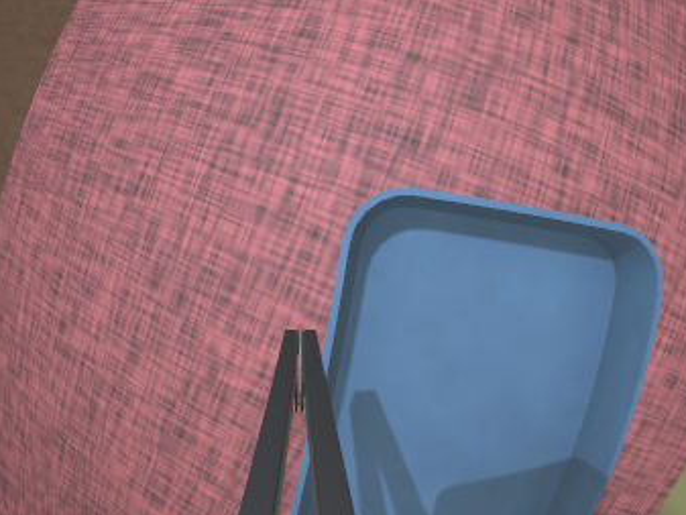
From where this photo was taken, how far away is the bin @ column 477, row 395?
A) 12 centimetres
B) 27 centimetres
B) 27 centimetres
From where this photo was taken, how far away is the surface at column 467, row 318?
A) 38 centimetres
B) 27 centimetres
B) 27 centimetres
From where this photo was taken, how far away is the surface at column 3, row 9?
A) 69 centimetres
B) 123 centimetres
B) 123 centimetres
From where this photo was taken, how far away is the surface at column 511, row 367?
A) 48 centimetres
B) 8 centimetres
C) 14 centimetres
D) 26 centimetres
D) 26 centimetres
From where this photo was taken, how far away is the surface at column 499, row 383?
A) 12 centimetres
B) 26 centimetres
B) 26 centimetres
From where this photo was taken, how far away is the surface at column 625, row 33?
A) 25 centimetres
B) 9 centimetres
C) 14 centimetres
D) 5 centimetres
A) 25 centimetres
